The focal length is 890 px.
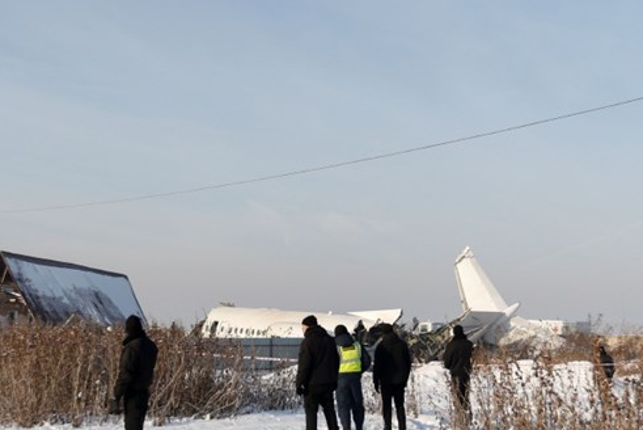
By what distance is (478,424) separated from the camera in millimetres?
11970

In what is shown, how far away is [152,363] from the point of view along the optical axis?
9.91 m

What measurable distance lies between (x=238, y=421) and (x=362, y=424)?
8.96 ft

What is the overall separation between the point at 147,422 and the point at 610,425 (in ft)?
23.8

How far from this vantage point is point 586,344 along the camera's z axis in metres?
42.2

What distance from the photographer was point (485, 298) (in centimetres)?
4689

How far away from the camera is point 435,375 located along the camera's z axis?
2548cm

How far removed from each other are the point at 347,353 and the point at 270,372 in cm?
518

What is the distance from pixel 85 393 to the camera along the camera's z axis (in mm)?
14223

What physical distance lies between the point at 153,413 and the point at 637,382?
7757 mm

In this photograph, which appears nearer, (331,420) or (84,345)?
(331,420)

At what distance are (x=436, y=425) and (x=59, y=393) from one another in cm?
594

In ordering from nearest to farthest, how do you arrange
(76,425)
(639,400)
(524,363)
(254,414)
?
1. (639,400)
2. (76,425)
3. (254,414)
4. (524,363)

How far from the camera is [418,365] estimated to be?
31443 millimetres

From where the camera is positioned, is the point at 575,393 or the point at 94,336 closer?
the point at 575,393

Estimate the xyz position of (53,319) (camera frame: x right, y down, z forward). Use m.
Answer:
(-9.47, 3.67, 31.55)

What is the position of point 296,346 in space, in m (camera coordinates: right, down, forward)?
(-0.73, 3.86, 26.16)

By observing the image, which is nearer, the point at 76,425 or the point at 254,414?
the point at 76,425

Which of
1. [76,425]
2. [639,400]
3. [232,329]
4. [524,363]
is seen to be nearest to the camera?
[639,400]

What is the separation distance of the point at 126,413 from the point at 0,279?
944 inches

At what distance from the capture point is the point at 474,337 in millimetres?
37992

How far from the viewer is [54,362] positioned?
14.2m

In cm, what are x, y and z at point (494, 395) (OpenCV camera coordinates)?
(227, 236, 1170)
